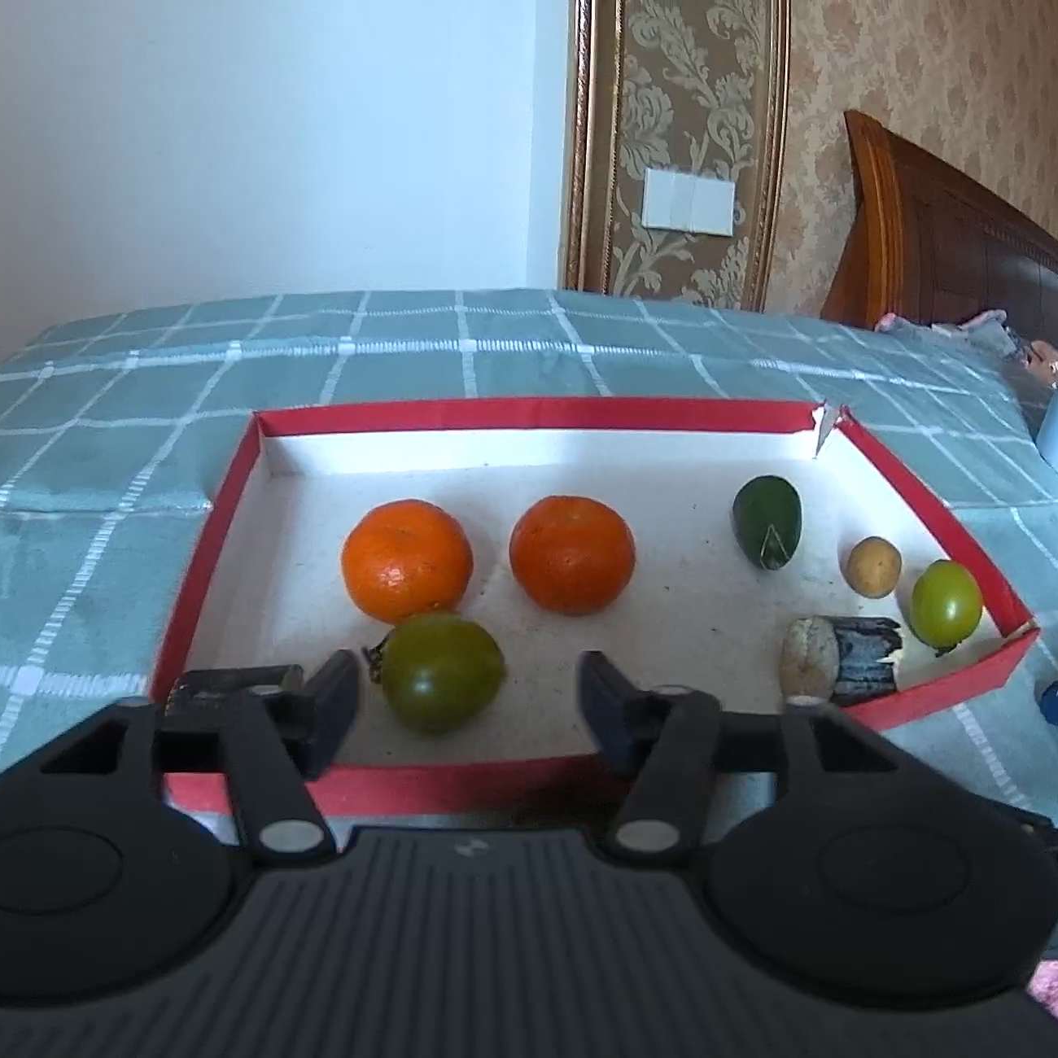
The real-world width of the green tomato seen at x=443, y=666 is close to 3.4 centimetres.
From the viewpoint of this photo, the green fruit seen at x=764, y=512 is 23.0 centimetres away.
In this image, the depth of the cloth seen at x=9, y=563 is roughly 22.2 centimetres.
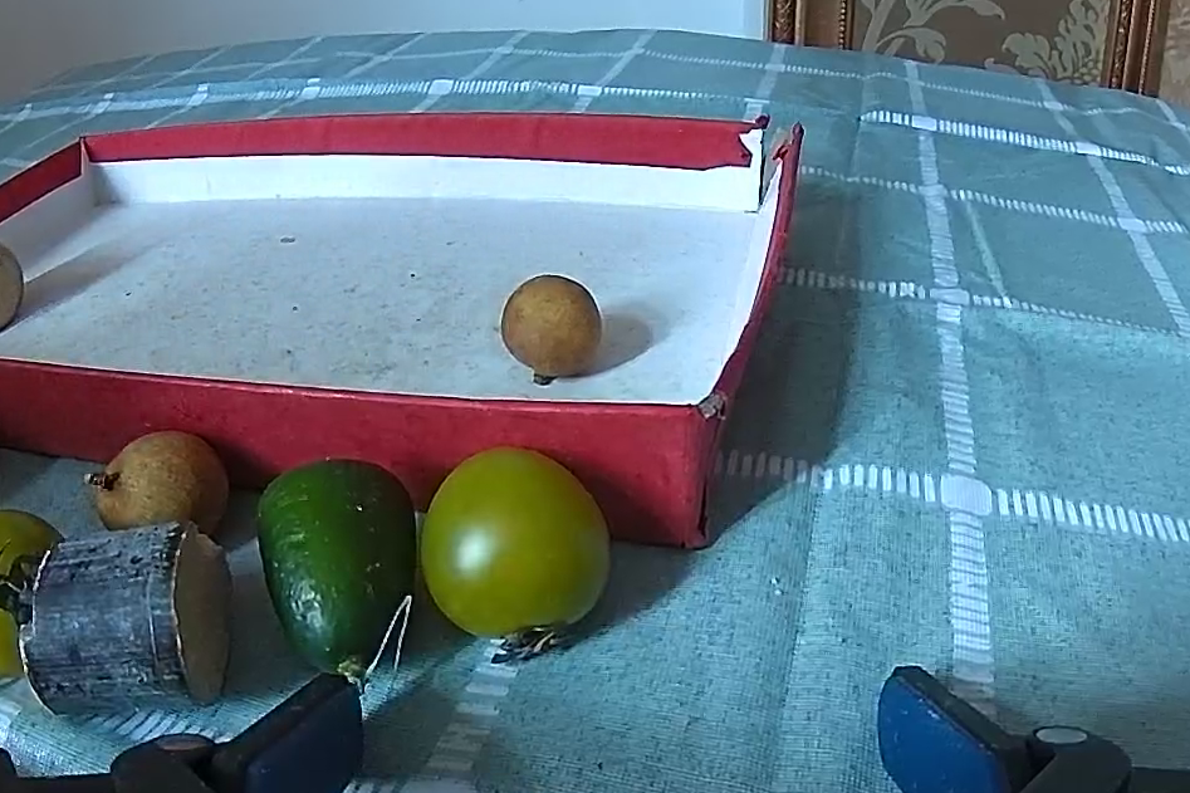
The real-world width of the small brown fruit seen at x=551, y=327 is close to 2.8 centimetres.
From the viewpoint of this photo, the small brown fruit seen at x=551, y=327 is 23.5 centimetres away.
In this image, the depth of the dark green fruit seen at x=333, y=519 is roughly 16.2 centimetres.
